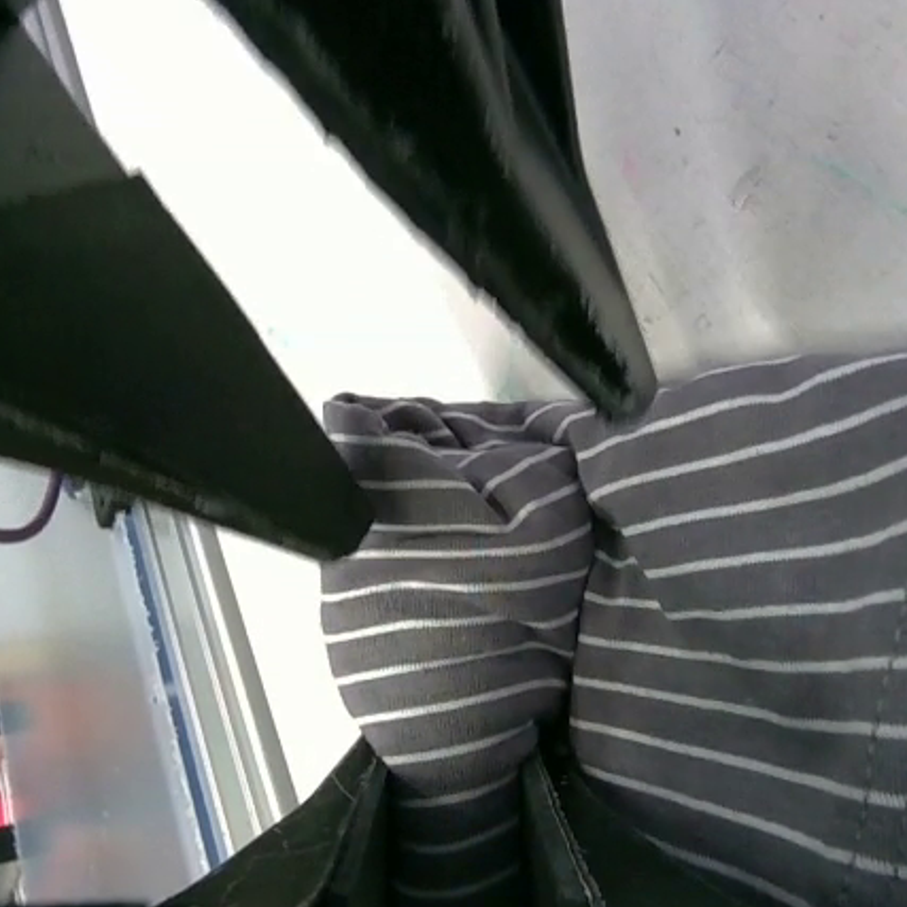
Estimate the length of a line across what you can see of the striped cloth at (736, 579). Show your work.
Actual size ≈ 6.6 cm
Endpoints: (716, 370), (767, 899)
Apparent size = √((767 − 716)² + (899 − 370)²) = 531 px
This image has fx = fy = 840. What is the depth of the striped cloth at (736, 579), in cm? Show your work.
Depth = focal length × actual size ÷ apparent size = 840 × 6.6 ÷ 531 = 10.4 cm
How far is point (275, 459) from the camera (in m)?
0.10
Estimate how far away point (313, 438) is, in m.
0.11
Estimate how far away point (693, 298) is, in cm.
11.9
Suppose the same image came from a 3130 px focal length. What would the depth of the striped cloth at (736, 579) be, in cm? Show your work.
Depth = focal length × actual size ÷ apparent size = 3130 × 6.6 ÷ 531 = 38.9 cm
